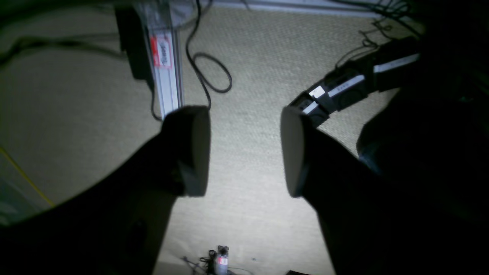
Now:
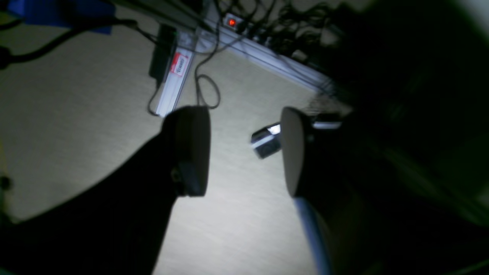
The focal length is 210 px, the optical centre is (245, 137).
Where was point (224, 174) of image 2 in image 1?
[265, 160]
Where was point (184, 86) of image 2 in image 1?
[182, 76]
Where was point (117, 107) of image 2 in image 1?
[122, 124]
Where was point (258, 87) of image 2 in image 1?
[276, 42]
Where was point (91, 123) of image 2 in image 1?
[106, 148]
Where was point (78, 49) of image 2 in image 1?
[50, 74]
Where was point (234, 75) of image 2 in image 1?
[239, 37]
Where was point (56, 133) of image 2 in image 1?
[81, 166]
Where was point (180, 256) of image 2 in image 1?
[245, 240]
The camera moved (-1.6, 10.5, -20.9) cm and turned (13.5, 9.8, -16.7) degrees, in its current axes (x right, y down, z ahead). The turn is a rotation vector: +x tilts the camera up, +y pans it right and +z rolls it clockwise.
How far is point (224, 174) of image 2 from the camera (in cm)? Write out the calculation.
In image 1: (265, 160)
Lens distortion: small
Without the rotation = (265, 160) rotated by (-13.5, -9.8, 16.7) degrees = (214, 212)
Shift in y = 212 − 174 = 38 px
Pixels from centre = 212 − 137 = 75 px
Depth = (focal length × move down − pixels from centre × move ahead) / shift = (210 × 10.5 − 75 × (-20.9)) / 38 = (2205 − (-1567.5)) / 38 = 3772.5 / 38 = 99.3 cm
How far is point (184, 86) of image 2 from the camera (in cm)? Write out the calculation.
In image 1: (182, 76)
Lens distortion: small
Without the rotation = (182, 76) rotated by (-13.5, -9.8, 16.7) degrees = (159, 104)
Shift in x = 159 − 184 = -25 px
Pixels from centre = 159 − 245 = -86 px
Depth = (focal length × move right − pixels from centre × move ahead) / shift = (210 × (-1.6) − (-86) × (-20.9)) / (-25) = (-336 − 1797.4) / (-25) = -2133.4 / (-25) = 85.3 cm
